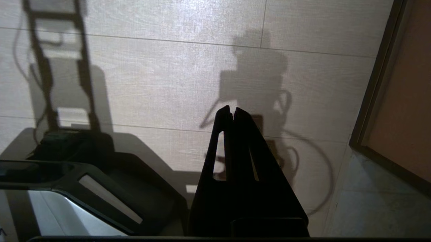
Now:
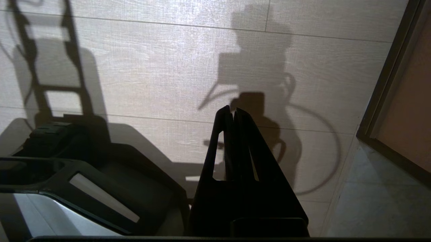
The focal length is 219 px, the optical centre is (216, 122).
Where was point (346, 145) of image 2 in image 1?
[340, 153]
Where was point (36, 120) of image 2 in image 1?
[44, 130]
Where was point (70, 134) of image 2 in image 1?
[77, 142]
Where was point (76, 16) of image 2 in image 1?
[89, 34]
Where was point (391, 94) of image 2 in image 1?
[378, 104]
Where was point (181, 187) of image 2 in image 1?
[182, 196]
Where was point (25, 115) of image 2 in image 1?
[34, 125]
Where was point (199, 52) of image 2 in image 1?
[200, 66]
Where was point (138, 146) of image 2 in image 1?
[141, 155]
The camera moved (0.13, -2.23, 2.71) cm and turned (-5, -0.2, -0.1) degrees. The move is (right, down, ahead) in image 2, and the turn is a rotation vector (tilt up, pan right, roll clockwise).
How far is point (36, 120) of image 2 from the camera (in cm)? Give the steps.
Same point in image 1: (44, 130)
Lens distortion: small
With the camera's turn undone = (44, 130) rotated by (5, 0.2, 0.1) degrees = (45, 111)
Shift in x = 45 - 36 = 9 px, too small to triangulate
Estimated depth ≈ 49.4 cm
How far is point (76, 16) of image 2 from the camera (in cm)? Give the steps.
Same point in image 1: (89, 34)
Lens distortion: small
With the camera's turn undone = (89, 34) rotated by (5, 0.2, 0.1) degrees = (85, 11)
Shift in x = 85 - 76 = 9 px, too small to triangulate
Estimated depth ≈ 41.2 cm
